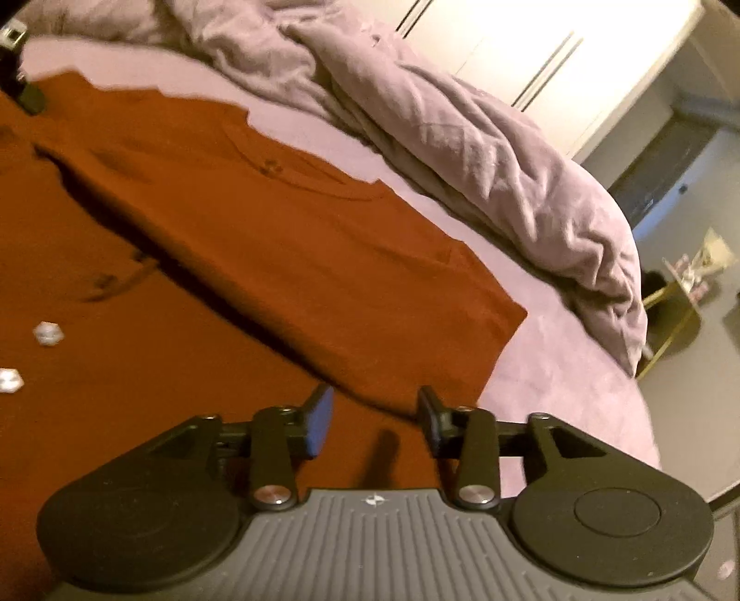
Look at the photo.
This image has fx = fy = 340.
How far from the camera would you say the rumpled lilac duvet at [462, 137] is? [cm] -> 40.2
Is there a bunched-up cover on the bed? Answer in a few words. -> Yes, a pinkish-lilac one.
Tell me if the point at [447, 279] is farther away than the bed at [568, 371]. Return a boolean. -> False
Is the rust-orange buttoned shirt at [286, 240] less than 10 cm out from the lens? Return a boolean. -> False
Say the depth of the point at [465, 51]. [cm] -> 147.8
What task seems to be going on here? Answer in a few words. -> Folding a garment on a bed.
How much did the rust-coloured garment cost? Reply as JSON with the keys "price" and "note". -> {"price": null, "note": "The photo doesn't show what the garment cost, so I can't tell."}
